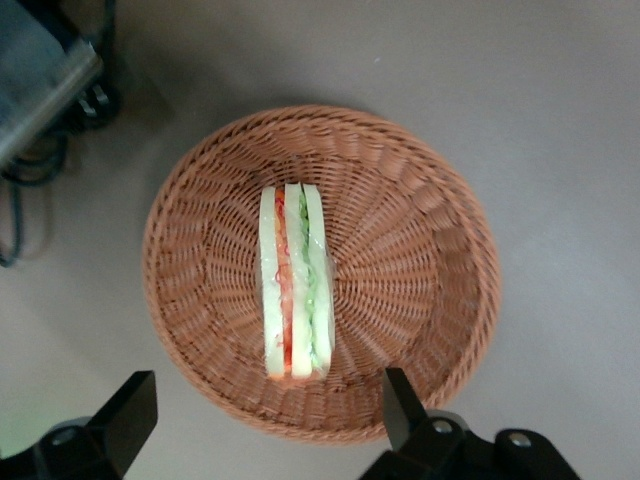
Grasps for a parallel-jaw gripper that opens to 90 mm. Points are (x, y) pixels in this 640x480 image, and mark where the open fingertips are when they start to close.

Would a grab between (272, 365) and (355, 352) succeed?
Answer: No

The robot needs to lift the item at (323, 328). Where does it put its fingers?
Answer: [[245, 287], [345, 270]]

